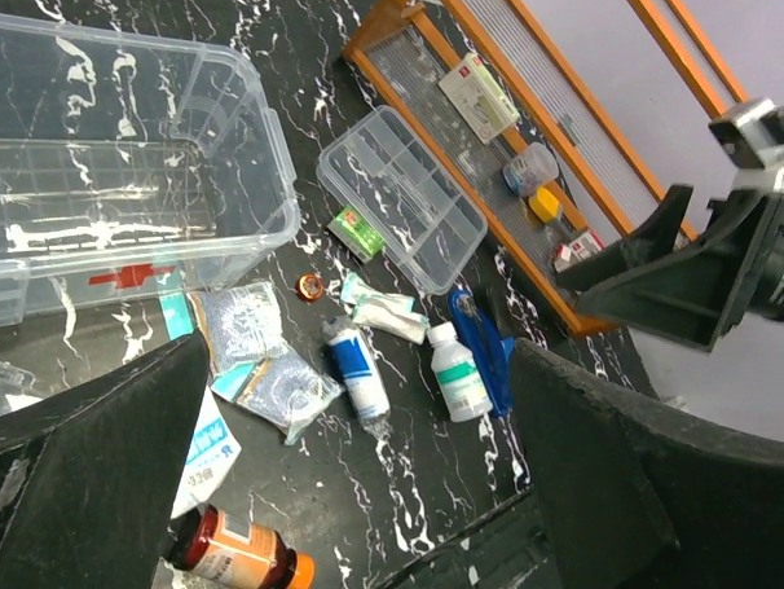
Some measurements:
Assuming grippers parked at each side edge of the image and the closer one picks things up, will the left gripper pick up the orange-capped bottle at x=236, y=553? Yes.
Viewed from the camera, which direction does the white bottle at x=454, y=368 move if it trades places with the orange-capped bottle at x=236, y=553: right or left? Left.
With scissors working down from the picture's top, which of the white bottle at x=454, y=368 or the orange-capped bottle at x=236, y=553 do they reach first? The white bottle.
